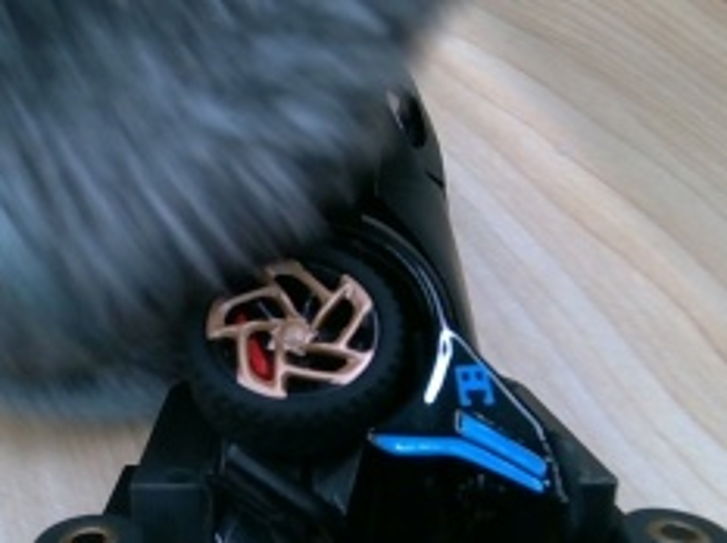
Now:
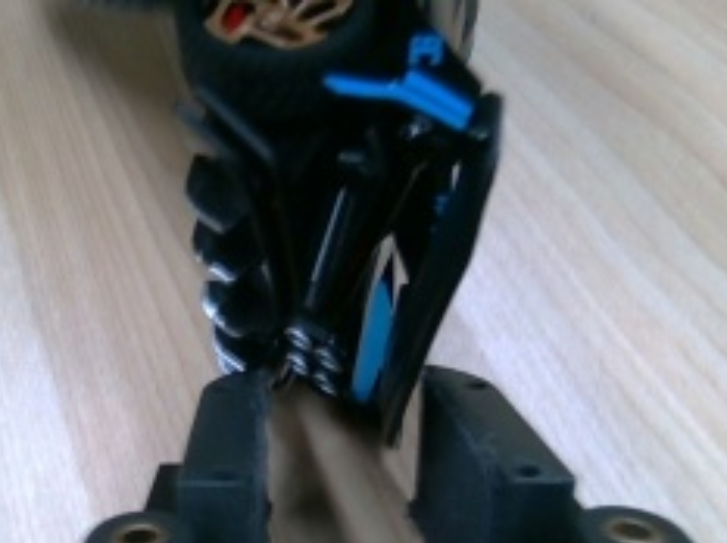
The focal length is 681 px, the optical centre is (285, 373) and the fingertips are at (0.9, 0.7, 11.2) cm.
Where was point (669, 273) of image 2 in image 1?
[649, 435]
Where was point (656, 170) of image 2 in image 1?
[635, 318]
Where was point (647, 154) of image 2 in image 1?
[625, 302]
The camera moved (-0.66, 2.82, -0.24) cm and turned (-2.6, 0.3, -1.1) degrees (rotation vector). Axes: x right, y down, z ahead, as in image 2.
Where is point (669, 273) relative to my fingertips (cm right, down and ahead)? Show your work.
Match in image 1: (649, 435)
Lens distortion: small
Corrected for the turn = (649, 435) rotated by (2.6, -0.3, 1.1) degrees = (642, 411)
Disparity in y = 411 - 273 = 138 px
Pixels from centre = 411 - 373 = 38 px
Depth = (focal length * move down - pixels from centre * move ahead) / disparity = (681 * 2.82 - 38 * (-0.24)) / 138 = (1920.42 - (-9.12)) / 138 = 1929.54 / 138 = 14.0 cm
Right of the camera = (x - centre x) * depth / focal length = (669 - 285) * 14.0 / 681 = 7.9 cm
Down from the camera = (y - centre y) * depth / focal length = (273 - 373) * 14.0 / 681 = -2.1 cm
Offset = (right, down, depth) - fingertips = (7.9, -2.1, 14.0) - (0.9, 0.7, 11.2) = (7.0, -2.8, 2.8) cm
Is that point where the fingertips would close? no
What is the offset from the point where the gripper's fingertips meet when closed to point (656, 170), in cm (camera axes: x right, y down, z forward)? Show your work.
Match in image 1: (635, 318)
Lens distortion: small
Corrected for the turn = (635, 318) rotated by (2.6, -0.3, 1.1) degrees = (633, 294)
Disparity in y = 294 - 170 = 124 px
Pixels from centre = 294 - 373 = -79 px
Depth = (focal length * move down - pixels from centre * move ahead) / disparity = (681 * 2.82 - (-79) * (-0.24)) / 124 = (1920.42 - 18.96) / 124 = 1901.46 / 124 = 15.3 cm
Right of the camera = (x - centre x) * depth / focal length = (656 - 285) * 15.3 / 681 = 8.3 cm
Down from the camera = (y - centre y) * depth / focal length = (170 - 373) * 15.3 / 681 = -4.6 cm
Offset = (right, down, depth) - fingertips = (8.3, -4.6, 15.3) - (0.9, 0.7, 11.2) = (7.4, -5.3, 4.1) cm
Is that point where the fingertips would close? no
